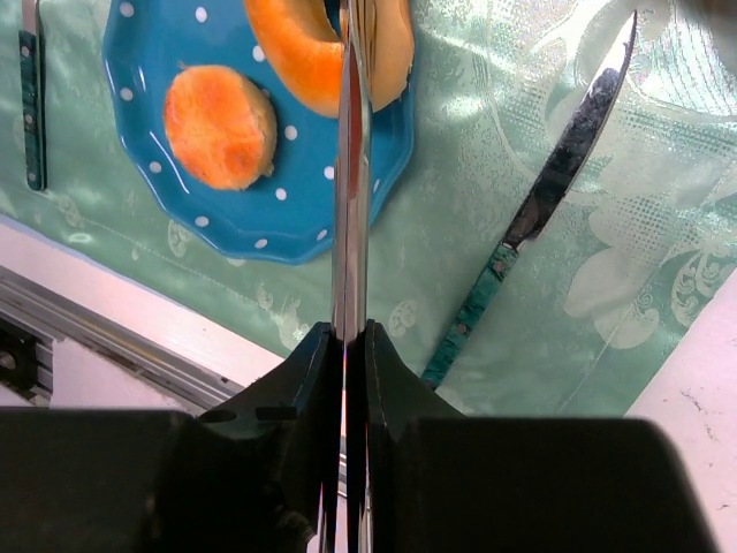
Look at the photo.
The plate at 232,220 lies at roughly 11.7 inches from the camera.
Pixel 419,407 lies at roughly 3.2 inches from the camera.
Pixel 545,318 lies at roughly 10.2 inches from the camera.
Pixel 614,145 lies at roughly 8.5 inches from the camera.
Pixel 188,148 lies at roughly 9.8 inches from the camera.
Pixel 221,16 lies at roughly 9.9 inches from the camera.
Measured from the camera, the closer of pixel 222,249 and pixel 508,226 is pixel 508,226.
